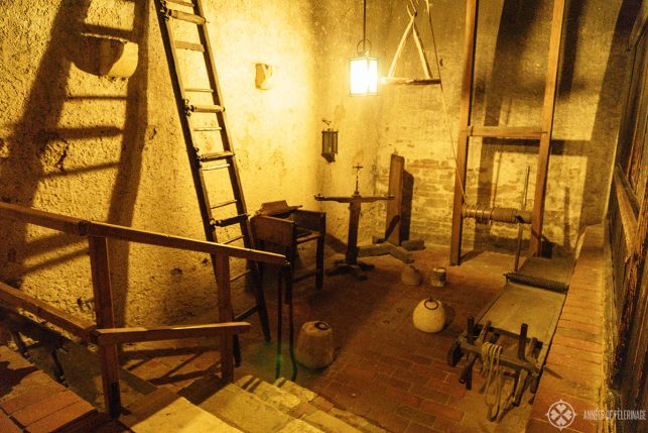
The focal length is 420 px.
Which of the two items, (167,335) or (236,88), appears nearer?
(167,335)

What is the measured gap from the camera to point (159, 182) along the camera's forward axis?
170 inches

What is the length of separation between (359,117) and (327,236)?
2291 millimetres

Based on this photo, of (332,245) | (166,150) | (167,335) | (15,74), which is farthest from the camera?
(332,245)

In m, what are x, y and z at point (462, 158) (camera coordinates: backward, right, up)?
(-6.93, 2.30, 0.96)

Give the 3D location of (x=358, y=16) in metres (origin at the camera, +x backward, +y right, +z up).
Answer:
(-7.17, 0.59, 3.44)

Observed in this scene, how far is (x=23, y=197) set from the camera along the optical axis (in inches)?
129

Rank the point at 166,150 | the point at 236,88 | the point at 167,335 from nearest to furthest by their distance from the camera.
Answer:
the point at 167,335 → the point at 166,150 → the point at 236,88

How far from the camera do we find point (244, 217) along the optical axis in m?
4.36

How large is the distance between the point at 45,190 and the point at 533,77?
7234 mm

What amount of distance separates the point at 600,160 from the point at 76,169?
7.46 metres

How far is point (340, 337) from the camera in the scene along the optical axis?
4785 mm

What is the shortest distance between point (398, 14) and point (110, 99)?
5.90 metres

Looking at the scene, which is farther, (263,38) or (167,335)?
(263,38)

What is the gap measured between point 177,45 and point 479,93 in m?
5.57

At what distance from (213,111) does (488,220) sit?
497 centimetres

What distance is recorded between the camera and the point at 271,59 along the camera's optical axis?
562 cm

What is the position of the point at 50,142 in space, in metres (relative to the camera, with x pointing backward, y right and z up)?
(-3.42, -2.25, 0.61)

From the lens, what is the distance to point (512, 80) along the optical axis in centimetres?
722

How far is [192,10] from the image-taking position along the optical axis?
174 inches

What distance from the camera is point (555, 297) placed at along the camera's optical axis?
4.87m

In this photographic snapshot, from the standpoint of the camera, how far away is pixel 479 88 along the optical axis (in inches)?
295

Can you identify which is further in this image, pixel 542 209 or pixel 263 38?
pixel 542 209
